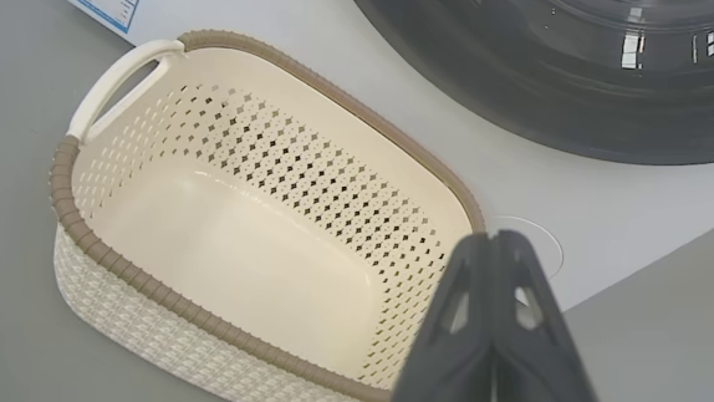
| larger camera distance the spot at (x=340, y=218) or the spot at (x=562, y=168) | the spot at (x=340, y=218) |
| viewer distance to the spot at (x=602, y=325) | 740 millimetres |
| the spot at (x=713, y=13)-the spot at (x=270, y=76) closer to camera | the spot at (x=713, y=13) |
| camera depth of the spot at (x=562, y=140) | 437 millimetres |
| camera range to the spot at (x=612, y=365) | 712 millimetres |
